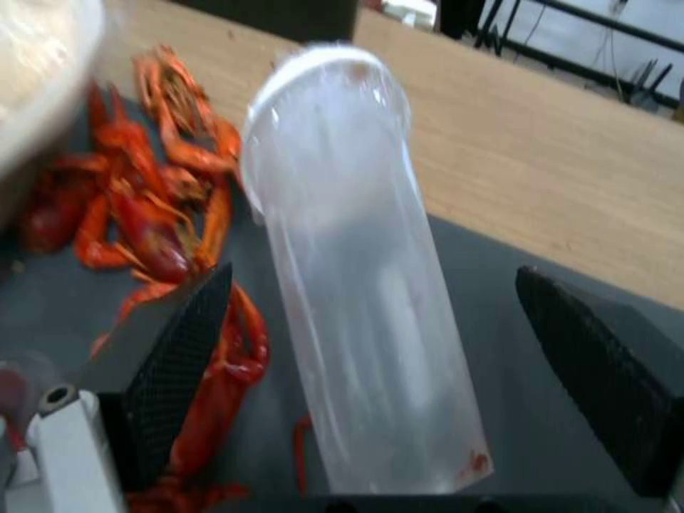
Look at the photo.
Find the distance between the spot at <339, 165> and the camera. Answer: ~14.2 cm
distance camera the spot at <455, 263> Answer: ~22.4 cm
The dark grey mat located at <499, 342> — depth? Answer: ~19.9 cm
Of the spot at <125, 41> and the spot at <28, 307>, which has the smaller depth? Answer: the spot at <28, 307>
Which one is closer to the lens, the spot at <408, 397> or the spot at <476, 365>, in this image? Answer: the spot at <408, 397>
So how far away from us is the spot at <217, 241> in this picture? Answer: ~18.6 cm
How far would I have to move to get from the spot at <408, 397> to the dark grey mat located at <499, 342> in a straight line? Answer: ~11.0 cm
